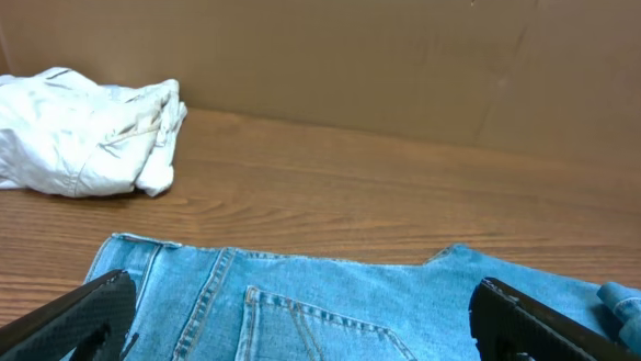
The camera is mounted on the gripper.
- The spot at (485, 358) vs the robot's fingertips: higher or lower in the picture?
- lower
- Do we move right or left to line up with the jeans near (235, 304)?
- left
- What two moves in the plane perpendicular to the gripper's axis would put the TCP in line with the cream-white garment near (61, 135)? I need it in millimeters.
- left by 251 millimeters; down by 60 millimeters
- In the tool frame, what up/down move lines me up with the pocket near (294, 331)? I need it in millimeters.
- down by 160 millimeters
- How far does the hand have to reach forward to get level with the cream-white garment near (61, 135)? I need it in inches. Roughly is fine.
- 10 inches
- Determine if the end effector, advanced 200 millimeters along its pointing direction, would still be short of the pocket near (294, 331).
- no
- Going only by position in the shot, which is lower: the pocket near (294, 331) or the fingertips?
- the pocket near (294, 331)
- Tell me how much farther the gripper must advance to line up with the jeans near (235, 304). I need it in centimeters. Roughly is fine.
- 13 centimeters
